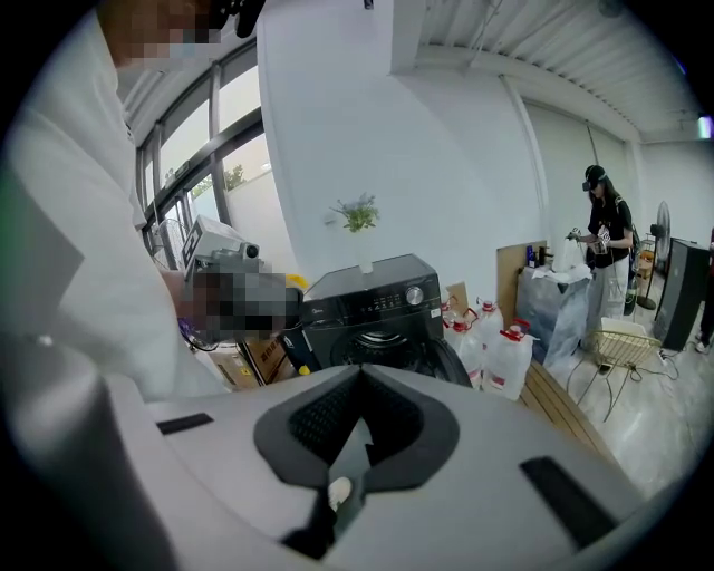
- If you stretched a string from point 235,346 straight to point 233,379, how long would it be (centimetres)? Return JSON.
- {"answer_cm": 38}
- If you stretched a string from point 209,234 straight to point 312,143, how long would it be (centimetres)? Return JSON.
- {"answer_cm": 145}
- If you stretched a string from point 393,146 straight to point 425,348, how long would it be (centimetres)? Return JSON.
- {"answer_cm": 138}
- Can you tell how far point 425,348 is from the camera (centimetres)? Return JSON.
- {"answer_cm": 67}
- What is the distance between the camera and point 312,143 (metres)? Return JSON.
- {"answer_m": 1.09}
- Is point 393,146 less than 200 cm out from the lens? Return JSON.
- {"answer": true}
